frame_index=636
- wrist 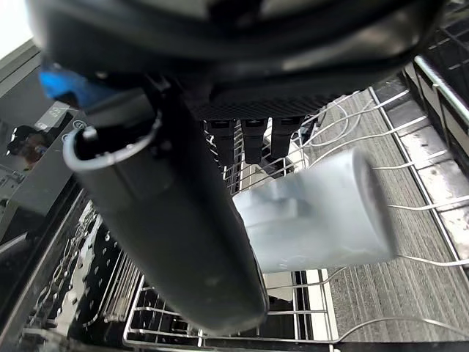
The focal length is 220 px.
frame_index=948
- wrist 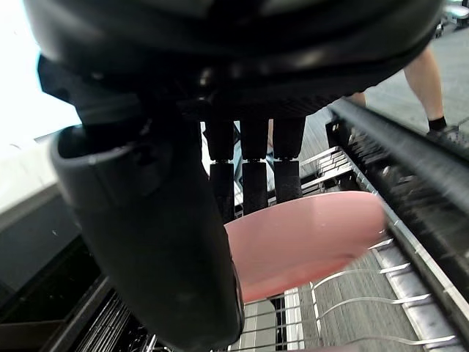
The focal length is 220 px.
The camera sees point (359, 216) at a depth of 4.4 in.
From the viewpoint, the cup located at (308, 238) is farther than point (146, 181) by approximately 2.3 in.
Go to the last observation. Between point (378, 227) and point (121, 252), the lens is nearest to point (121, 252).
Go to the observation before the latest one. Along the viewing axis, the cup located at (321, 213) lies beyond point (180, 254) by 3.0 in.
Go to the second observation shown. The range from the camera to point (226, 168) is 5.1 in.
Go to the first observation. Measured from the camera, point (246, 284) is 3.1 in away.
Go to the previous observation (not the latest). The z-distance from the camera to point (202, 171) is 2.4 in.
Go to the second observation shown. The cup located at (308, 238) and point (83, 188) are 3.8 in apart.
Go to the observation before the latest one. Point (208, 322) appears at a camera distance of 3.1 in.
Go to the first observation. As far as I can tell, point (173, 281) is 2.6 in from the camera.
